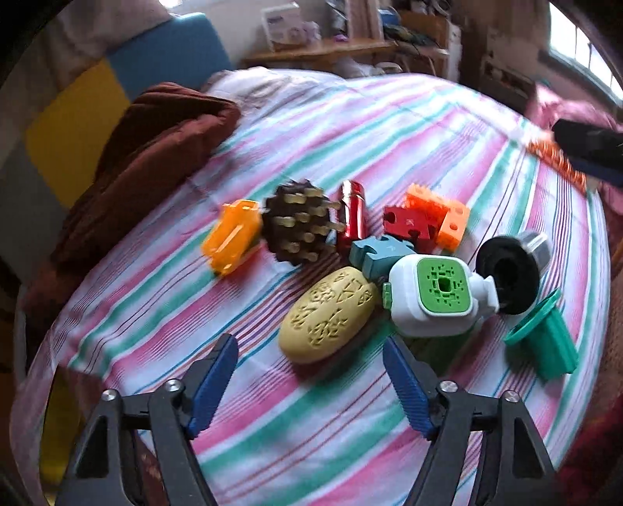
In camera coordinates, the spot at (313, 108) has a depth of 0.33 m.
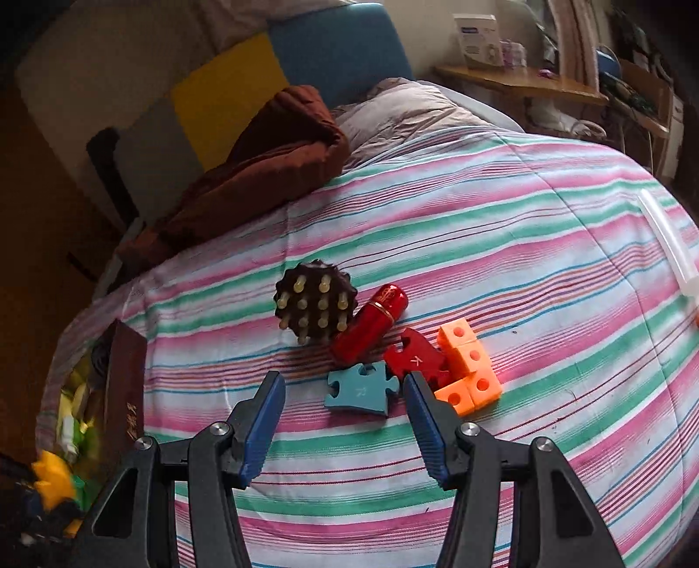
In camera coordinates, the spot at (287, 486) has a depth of 0.16 m.
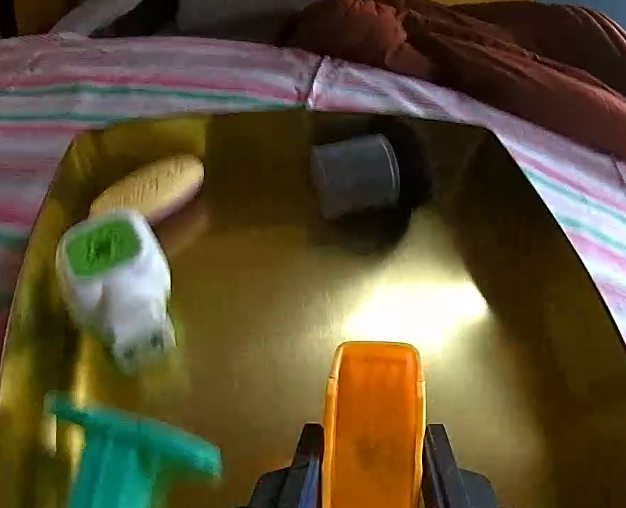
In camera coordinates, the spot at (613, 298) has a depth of 0.28 m.
